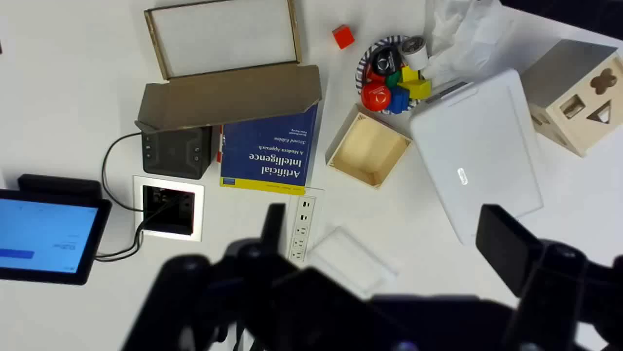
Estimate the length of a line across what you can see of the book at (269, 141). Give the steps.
Real size ≈ 18.1 cm
Opposite edges: (223, 136), (310, 146)
Size in pixels = sqrt((310 - 223)^2 + (146 - 136)^2) = 88 px
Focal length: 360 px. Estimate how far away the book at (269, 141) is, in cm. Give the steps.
Distance = focal length * real size / size in pixels = 360 * 18.1 / 88 = 74.0 cm
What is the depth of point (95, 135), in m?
0.761
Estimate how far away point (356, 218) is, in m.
0.873
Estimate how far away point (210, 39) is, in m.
0.643
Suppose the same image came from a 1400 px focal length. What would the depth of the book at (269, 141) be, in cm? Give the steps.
Distance = focal length * real size / size in pixels = 1400 * 18.1 / 88 = 288.0 cm
